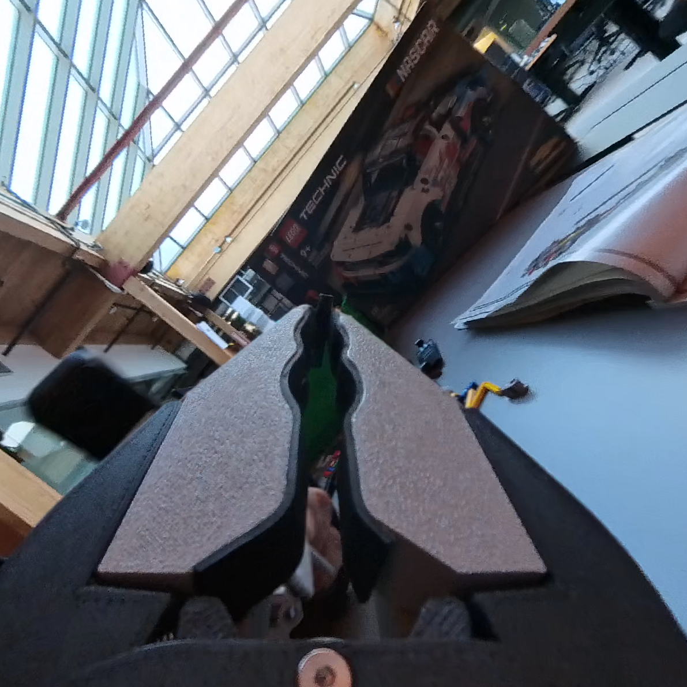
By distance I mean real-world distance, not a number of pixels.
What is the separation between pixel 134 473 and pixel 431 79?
2.275 ft

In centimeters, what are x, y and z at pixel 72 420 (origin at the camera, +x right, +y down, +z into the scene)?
(-13.8, 4.0, 22.9)

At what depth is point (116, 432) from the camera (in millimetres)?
245

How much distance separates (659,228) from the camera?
0.22 metres

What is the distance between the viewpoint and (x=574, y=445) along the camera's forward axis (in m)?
0.20

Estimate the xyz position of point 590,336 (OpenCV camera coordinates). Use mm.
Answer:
(133, -3, 257)

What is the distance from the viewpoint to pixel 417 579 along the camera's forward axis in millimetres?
66

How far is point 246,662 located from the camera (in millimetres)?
49

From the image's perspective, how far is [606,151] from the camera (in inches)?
19.66

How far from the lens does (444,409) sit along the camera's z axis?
0.10 metres

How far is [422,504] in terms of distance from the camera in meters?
0.07

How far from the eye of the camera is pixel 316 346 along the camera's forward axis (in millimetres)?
129

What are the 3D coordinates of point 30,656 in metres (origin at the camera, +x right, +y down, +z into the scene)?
(-0.037, 0.037, 0.052)
